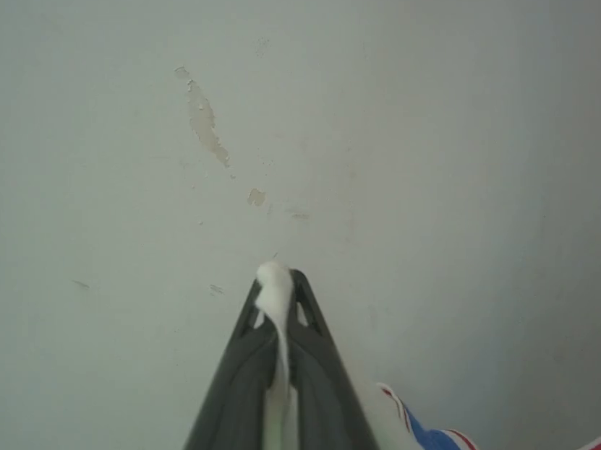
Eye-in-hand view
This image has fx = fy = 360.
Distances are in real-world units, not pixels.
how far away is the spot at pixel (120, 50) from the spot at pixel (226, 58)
2.8 inches
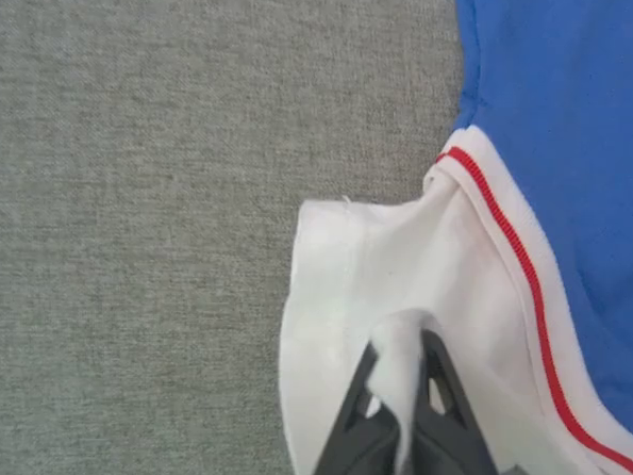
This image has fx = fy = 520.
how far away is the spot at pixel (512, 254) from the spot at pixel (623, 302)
1.8 inches
